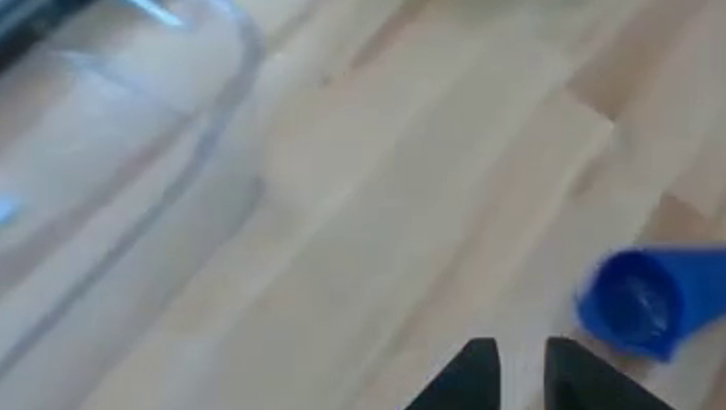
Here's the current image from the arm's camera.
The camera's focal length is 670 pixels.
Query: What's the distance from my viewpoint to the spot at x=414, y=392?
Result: I'd estimate 31.2 cm.
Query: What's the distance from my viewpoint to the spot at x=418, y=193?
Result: I'd estimate 35.8 cm.
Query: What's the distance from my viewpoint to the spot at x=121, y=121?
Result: I'd estimate 37.6 cm.
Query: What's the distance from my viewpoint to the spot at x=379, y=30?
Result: I'd estimate 40.5 cm.
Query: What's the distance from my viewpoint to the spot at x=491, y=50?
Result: I'd estimate 40.0 cm.
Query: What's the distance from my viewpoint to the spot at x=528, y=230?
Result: I'd estimate 34.8 cm.
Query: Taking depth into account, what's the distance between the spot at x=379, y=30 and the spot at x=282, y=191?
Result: 11.8 cm or so.
